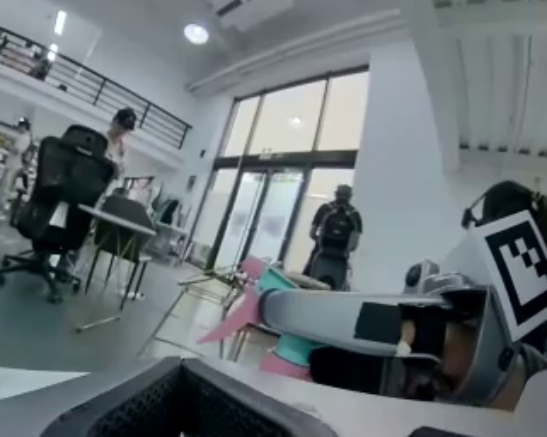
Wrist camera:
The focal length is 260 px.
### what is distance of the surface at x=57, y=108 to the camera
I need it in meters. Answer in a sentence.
The camera is 3.89 m from the surface at x=57, y=108.

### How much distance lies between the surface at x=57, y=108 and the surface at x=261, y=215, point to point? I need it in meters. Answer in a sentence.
It's about 4.84 m.

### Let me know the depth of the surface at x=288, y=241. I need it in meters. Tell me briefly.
Maybe 4.36 m.

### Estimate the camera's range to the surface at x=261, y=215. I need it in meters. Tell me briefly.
Estimated at 4.83 m.

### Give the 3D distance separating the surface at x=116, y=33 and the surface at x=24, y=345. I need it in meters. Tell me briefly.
About 6.86 m, straight-line.

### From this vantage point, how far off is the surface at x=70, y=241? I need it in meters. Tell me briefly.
Somewhere near 1.26 m.

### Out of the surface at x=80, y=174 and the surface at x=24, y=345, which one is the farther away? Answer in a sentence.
The surface at x=80, y=174 is more distant.

